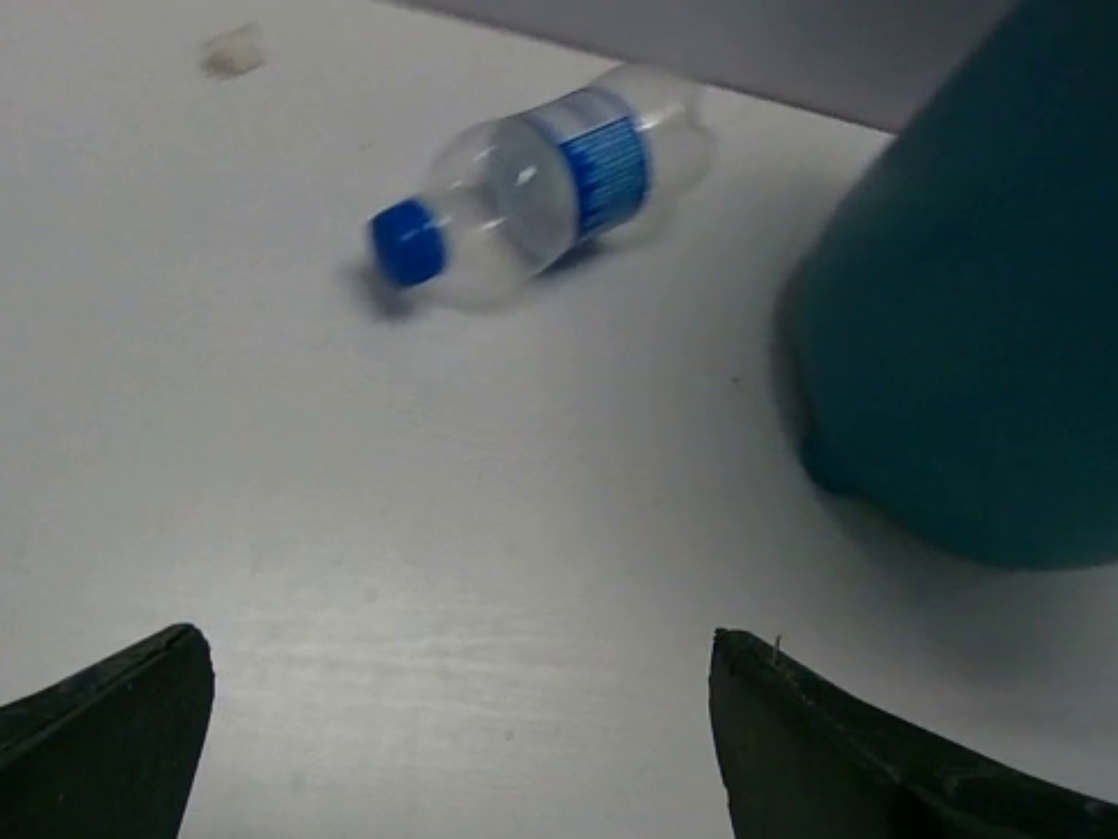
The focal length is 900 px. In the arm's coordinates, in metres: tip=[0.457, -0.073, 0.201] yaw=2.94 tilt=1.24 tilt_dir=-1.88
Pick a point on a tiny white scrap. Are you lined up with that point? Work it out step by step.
Tiny white scrap: pixel (236, 51)
Spot straight below the gripper: (320, 762)
Gap right in the picture ≈ -0.059 m
Gap up in the picture ≈ 0.296 m
Picture right, in the arm's axes = (cos(yaw), sin(yaw)) = (cos(2.94), sin(2.94)) = (-0.980, 0.200)
Picture up, in the arm's axes = (-sin(yaw), cos(yaw)) = (-0.200, -0.980)
Move = gap right * picture right + gap up * picture up = -0.059 * (-0.980, 0.200) + 0.296 * (-0.200, -0.980) = (-0.001, -0.302) m
Target = tip + move = (0.457, -0.073) + (-0.001, -0.302) = (0.456, -0.375) m
Distance to move = sqrt((-0.001)^2 + (-0.302)^2) = 0.302 m
Lined up (within 0.02 m)? 0.302 >= 0.02, so no
